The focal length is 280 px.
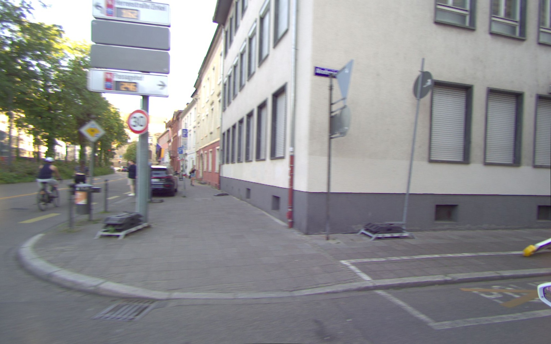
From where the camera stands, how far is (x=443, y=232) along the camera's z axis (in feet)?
22.5

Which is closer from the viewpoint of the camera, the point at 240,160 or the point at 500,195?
the point at 500,195

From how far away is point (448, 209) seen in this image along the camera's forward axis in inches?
306

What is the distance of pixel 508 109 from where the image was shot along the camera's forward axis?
824cm

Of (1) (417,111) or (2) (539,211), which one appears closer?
(1) (417,111)

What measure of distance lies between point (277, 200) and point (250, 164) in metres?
3.06

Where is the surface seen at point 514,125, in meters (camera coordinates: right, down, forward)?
(6.83, -1.36, 8.16)

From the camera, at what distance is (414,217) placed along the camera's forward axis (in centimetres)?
729

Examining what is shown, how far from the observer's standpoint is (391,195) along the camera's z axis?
709 centimetres

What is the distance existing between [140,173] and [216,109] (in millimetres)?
9250

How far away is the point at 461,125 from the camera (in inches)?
306

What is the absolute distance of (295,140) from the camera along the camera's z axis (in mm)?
7087

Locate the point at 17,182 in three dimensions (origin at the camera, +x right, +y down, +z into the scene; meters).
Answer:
(-15.34, 0.48, 16.65)

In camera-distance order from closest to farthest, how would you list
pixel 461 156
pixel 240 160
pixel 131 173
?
pixel 461 156
pixel 240 160
pixel 131 173

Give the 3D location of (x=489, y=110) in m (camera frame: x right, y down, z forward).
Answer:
(6.04, -1.75, 8.05)

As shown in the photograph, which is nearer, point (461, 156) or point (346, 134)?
point (346, 134)

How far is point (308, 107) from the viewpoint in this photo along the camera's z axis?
645 centimetres

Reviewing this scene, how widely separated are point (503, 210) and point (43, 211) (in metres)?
13.4

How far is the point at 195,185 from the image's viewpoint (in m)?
21.3

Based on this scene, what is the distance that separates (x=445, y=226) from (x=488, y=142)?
9.19 ft

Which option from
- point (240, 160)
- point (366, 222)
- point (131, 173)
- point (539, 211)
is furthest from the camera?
point (131, 173)

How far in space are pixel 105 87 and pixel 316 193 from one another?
18.2ft

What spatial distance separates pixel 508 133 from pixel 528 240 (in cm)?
336
